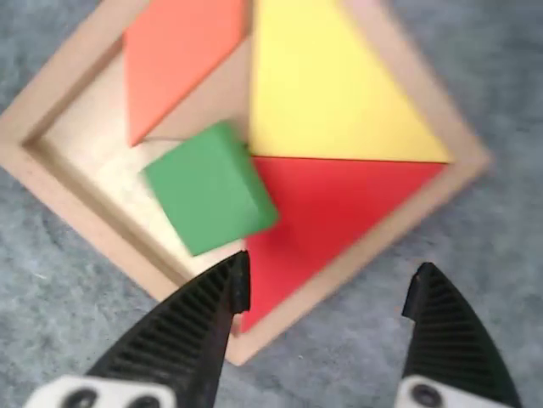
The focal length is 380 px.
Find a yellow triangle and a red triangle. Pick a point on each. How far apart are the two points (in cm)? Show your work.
Yellow triangle: pixel (327, 101), depth ~ 12.7 cm
Red triangle: pixel (328, 201), depth ~ 13.7 cm
Offset across the image ~ 3.3 cm
Depth offset = 13.7 - 12.7 = 1.0 cm
Distance = sqrt(offset across the image**2 + depth offset**2) = sqrt(3.3**2 + 1.0**2) = 3.4 cm
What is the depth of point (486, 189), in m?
0.143
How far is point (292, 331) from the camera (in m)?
0.158
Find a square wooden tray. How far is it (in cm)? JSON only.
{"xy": [63, 129], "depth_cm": 13.4}
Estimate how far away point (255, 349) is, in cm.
15.6
